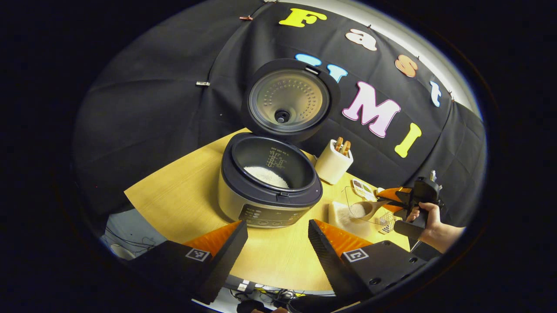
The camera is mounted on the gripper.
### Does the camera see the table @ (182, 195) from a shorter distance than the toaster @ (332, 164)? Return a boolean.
True

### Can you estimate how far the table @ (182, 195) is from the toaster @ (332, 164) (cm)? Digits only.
54.4

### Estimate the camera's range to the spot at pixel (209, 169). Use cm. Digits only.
39.9

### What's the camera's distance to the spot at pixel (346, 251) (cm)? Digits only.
7.1

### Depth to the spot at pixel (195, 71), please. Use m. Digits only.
0.548

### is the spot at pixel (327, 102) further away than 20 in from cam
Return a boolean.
False

